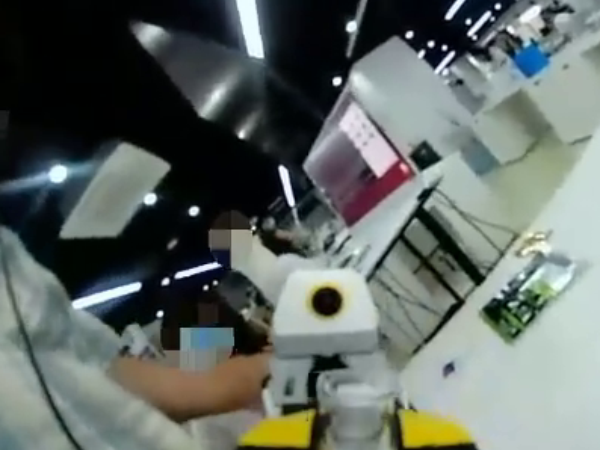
Tell me the distance from the viewpoint to the spot at pixel <361, 296>. Answer in mm. Roughly is fine. -> The camera is separated from the spot at pixel <361, 296> by 213 mm.
Please tell me whether the spot at pixel <587, 413> or the spot at pixel <505, 369> is farther from the camera. -> Between the spot at pixel <587, 413> and the spot at pixel <505, 369>, the more distant from the lens is the spot at pixel <505, 369>.
hey which is further back, the spot at pixel <467, 320> or the spot at pixel <374, 82> -> Between the spot at pixel <467, 320> and the spot at pixel <374, 82>, the more distant from the lens is the spot at pixel <374, 82>.
Depth comparison between the spot at pixel <528, 67> and the spot at pixel <393, 432>: which is farther? -> In terms of distance to the camera, between the spot at pixel <528, 67> and the spot at pixel <393, 432> the larger belongs to the spot at pixel <528, 67>.
Tell me the distance between the spot at pixel <528, 67> and the spot at pixel <467, 320>. Answer in mm. Roughly is fine. -> The straight-line distance between the spot at pixel <528, 67> and the spot at pixel <467, 320> is 2924 mm.
